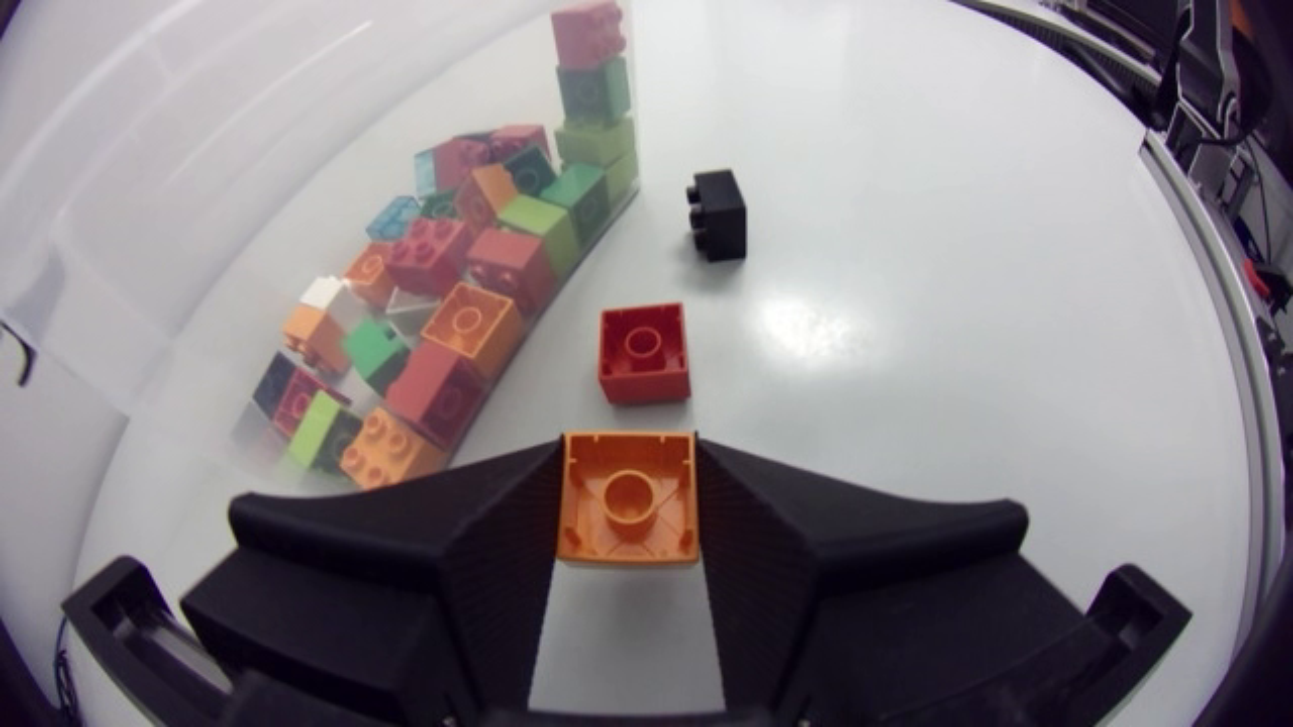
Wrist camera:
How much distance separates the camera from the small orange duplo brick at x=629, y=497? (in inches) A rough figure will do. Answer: Around 4 in.
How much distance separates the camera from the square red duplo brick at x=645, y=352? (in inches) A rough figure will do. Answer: Around 7 in.
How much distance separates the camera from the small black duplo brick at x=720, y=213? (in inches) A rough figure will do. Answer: Around 7 in.
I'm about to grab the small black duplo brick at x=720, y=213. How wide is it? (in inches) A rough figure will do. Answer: Around 1 in.
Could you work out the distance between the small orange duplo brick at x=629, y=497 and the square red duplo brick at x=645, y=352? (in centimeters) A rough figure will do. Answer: Around 8 cm.
